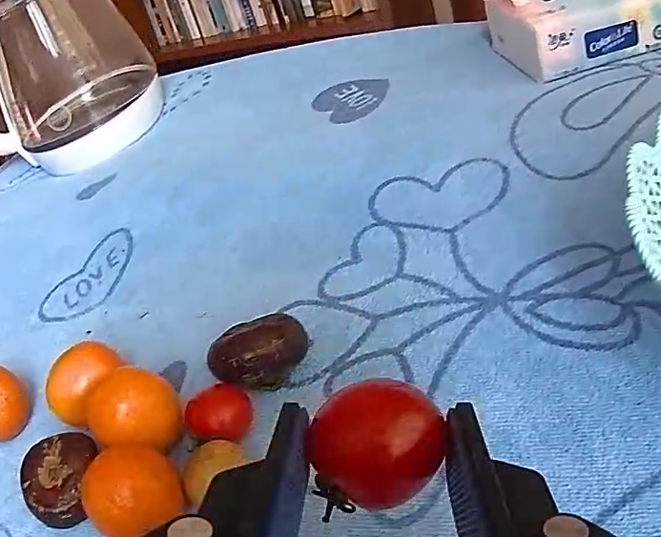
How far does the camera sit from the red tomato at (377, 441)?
0.110 metres
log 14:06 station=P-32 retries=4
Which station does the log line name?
P-32
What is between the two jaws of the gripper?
A red tomato
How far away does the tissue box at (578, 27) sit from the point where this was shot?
0.363 metres
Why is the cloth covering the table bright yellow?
The cloth isn't yellow; it is blue.
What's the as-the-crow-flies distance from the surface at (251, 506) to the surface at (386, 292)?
0.188 metres
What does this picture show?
A gripper holds a red tomato above a blue patterned cloth, with oranges, other produce, a clear pitcher and a tissue pack around it.
